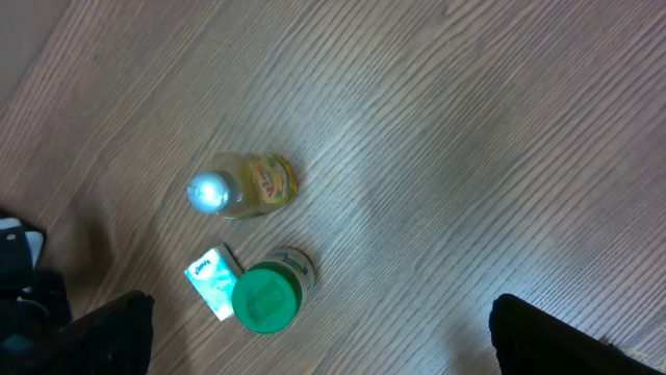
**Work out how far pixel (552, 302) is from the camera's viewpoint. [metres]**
About 0.359 m from the camera.

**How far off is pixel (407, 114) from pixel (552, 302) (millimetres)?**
That's roughly 256 mm.

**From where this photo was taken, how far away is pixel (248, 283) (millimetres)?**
325 mm from the camera.

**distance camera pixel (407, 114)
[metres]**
The camera is 0.371 m from pixel (407, 114).

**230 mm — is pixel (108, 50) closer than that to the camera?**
no

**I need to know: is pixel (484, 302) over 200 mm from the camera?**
yes

